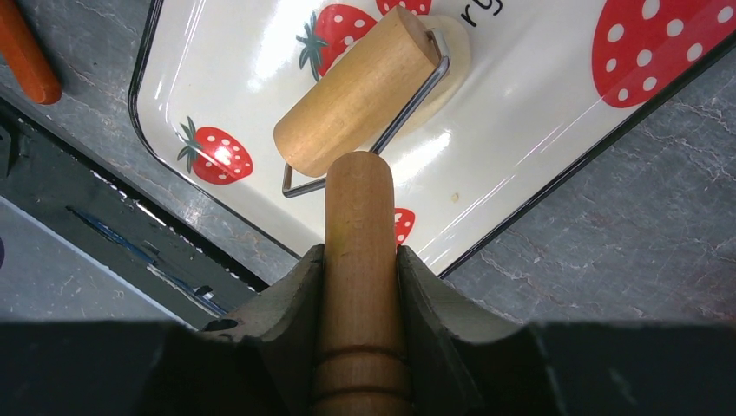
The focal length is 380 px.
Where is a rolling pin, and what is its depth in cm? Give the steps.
Pixel: (348, 107)
Endpoints: (291, 166), (426, 29)
Span in pixels = √((426 − 291)² + (166 − 29)²) = 192 px
True span ≈ 9.9 cm
Distance = focal length × true span / span in pixels = 380 × 9.9 / 192 = 19.6 cm
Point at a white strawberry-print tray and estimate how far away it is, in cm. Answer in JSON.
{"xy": [578, 60], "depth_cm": 20.2}
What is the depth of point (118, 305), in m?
0.443
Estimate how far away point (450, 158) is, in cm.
25.0
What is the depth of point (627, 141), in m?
0.220
